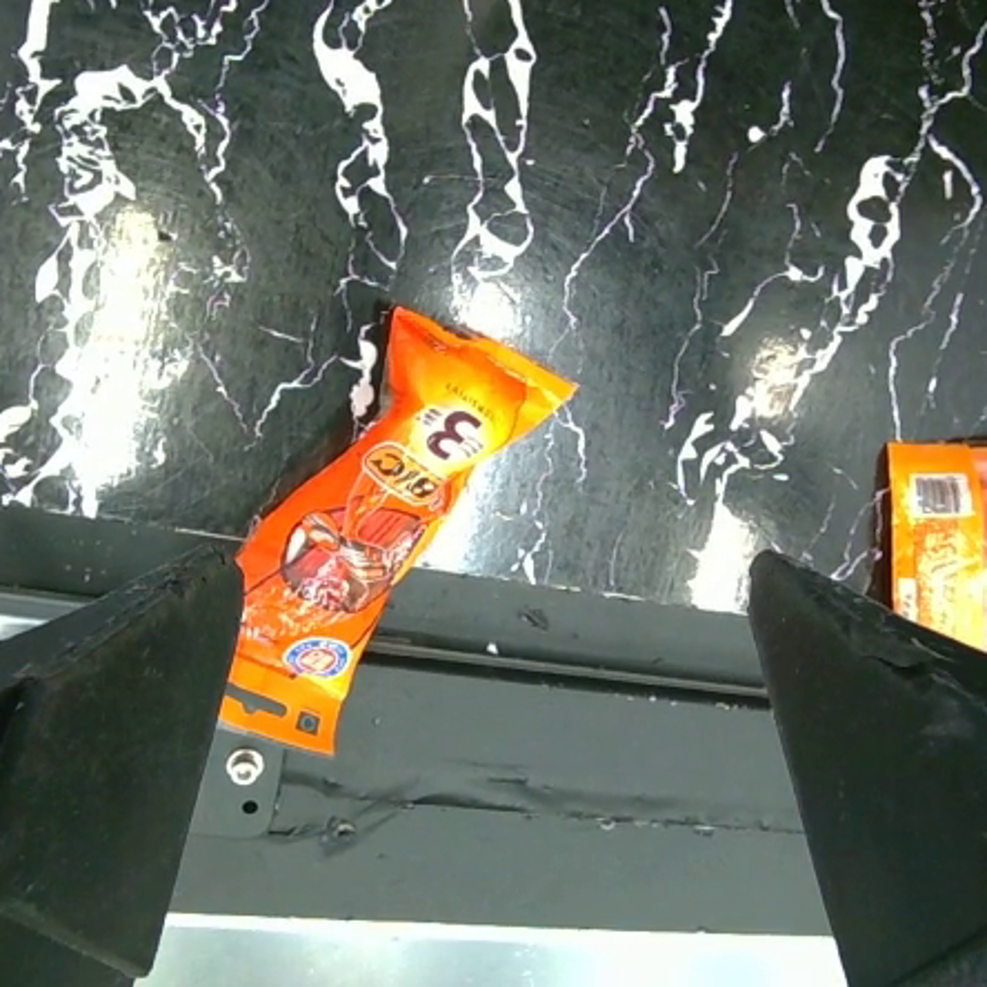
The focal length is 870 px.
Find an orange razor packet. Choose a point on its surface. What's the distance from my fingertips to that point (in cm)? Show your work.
Where the fingertips would meet: at (500, 574), depth ≈ 14.9 cm
Orange razor packet: at (323, 559), depth ≈ 30.8 cm
Forward = object depth - fingertip depth = 30.8 - 14.9 = 15.9 cm
Right of the fingertips ≈ -6.5 cm
Down from the fingertips ≈ 1.5 cm
Straight-line distance = sqrt(forward^2 + right^2 + down^2) = sqrt(15.9^2 + (-6.5)^2 + 1.5^2) = 17.2 cm
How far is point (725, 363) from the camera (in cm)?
35.8
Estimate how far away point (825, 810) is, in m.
0.12
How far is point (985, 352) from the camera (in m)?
0.38
